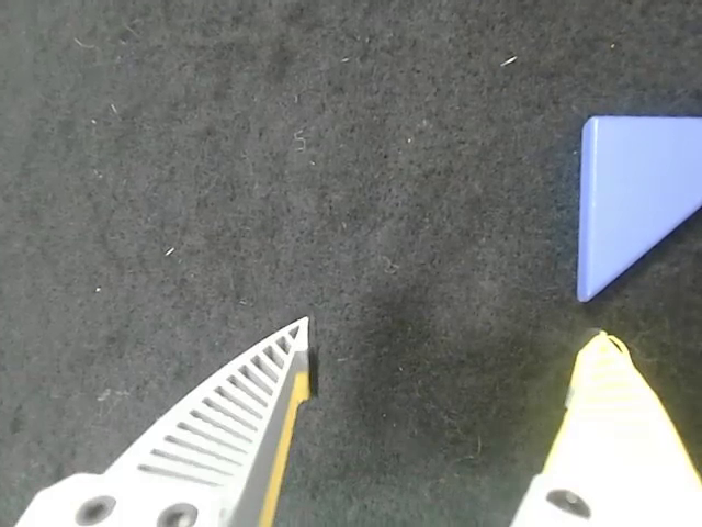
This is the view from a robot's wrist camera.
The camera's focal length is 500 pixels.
I'd like to know which is nearer the camera: the purple triangle at (631, 202) or the spot at pixel (131, 358).
the purple triangle at (631, 202)
What's the distance from my viewpoint to the spot at pixel (268, 272)?
5.7 in
I need to know which is nearer the camera, the spot at pixel (218, 387) or the spot at pixel (437, 434).
the spot at pixel (218, 387)
